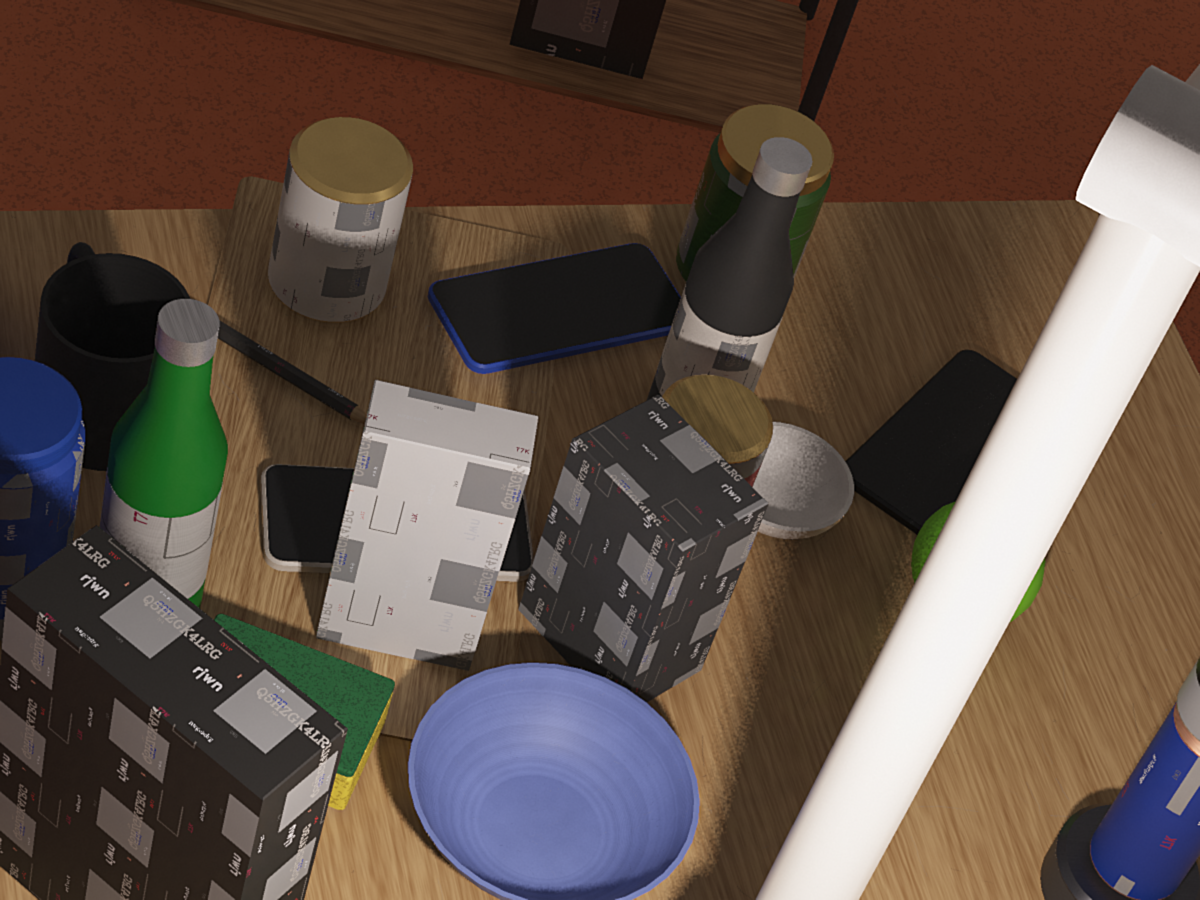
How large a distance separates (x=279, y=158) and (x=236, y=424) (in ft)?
4.490

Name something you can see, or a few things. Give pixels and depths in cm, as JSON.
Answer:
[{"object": "can", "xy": [339, 219], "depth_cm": 162.1}]

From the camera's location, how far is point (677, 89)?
315.4 centimetres

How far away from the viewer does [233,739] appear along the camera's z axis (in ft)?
3.971

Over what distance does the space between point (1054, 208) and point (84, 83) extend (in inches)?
54.27

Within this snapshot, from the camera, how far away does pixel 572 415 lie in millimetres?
1687

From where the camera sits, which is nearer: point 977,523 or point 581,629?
point 977,523

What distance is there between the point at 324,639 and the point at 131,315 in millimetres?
230

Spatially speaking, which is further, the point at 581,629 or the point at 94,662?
the point at 581,629

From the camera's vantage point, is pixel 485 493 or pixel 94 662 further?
pixel 485 493

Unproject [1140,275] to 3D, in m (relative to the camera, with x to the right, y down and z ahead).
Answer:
(0.198, -0.064, 1.008)

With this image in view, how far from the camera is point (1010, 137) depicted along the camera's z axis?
10.646ft

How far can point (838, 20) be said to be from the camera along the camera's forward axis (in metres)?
2.990

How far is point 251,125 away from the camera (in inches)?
117.10

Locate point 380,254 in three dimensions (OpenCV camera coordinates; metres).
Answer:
(-0.132, -0.118, 1.658)

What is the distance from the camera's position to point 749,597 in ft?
5.318

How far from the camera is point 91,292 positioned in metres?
1.579

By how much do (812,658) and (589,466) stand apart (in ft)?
0.722
